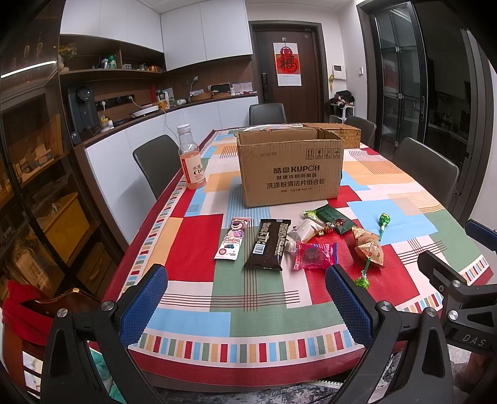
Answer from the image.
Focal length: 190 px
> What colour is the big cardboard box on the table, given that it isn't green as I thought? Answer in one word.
Brown
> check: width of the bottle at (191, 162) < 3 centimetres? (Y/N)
N
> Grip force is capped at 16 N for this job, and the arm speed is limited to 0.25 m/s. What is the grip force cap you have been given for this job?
My grip force is capped at 16 N.
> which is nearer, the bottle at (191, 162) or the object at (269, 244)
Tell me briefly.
It looks like the object at (269, 244) is nearer.
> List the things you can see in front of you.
A table with a patterned cloth, a cardboard box, a bottle, snack packets, chairs, cabinets, a counter and a door.
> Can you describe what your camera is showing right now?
I see a dining table with a colourful patchwork tablecloth, holding a cardboard box, a bottle and several small snack packets, with cabinets and a door behind it.
